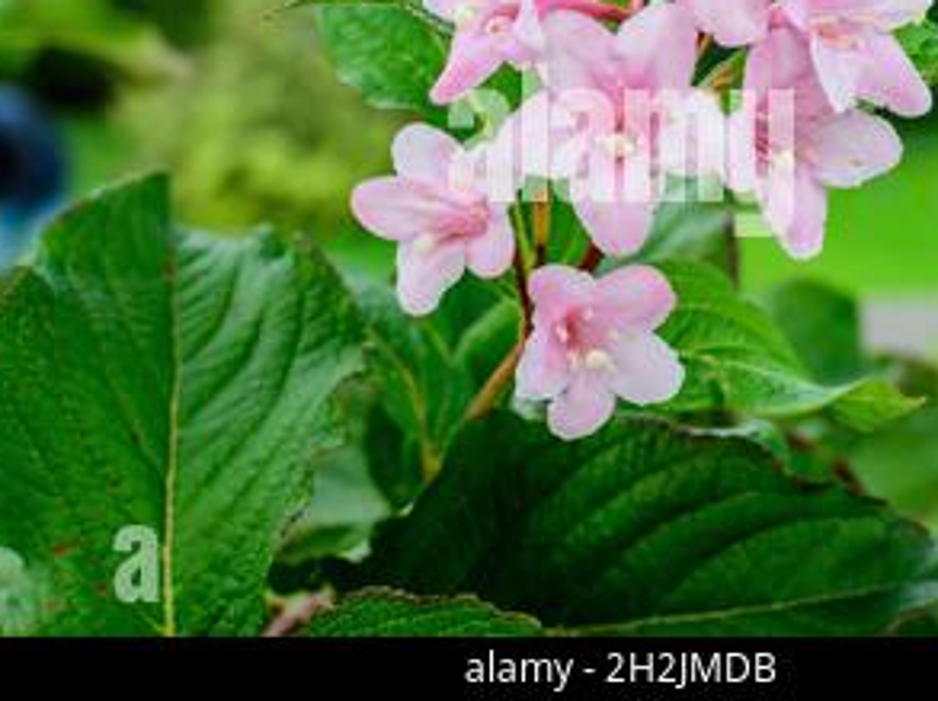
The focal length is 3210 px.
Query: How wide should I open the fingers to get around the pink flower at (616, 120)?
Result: 1.2 inches
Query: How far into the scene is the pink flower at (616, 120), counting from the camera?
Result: 16.5 inches
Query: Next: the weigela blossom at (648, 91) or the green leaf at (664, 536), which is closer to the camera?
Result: the weigela blossom
